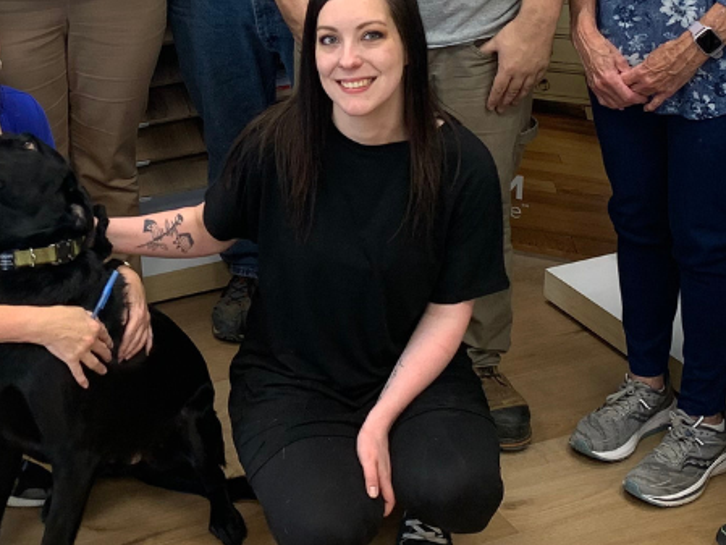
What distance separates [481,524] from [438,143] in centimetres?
61

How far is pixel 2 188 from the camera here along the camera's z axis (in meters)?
2.13

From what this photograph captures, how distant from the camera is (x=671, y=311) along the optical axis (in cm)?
289

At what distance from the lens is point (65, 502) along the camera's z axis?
2294 millimetres

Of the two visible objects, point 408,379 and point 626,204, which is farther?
point 626,204

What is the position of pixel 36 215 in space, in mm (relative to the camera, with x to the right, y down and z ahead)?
(-499, -84, 2161)

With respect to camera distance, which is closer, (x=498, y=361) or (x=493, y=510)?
(x=493, y=510)

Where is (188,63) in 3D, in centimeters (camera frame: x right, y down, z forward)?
(-36, -43, 296)

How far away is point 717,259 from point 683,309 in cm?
12

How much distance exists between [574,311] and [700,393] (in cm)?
65

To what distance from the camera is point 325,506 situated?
88.4 inches

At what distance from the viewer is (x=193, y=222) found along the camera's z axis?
236cm

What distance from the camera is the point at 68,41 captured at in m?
2.79

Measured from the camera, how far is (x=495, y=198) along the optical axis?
7.63 feet

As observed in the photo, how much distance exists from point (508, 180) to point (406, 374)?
0.63 metres

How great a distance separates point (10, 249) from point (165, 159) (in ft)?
3.86

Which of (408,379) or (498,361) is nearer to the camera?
(408,379)

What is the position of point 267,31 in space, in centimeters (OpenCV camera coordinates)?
(-19, -48, 287)

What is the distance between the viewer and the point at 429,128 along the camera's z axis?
2231 mm

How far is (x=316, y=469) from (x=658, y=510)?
78 centimetres

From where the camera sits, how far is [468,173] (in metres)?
2.29
